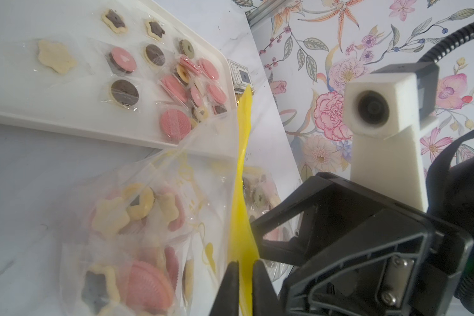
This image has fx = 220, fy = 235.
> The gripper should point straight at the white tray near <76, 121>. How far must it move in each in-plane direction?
Left: 169 mm, then up: 18 mm.
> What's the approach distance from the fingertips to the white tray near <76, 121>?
141 mm.
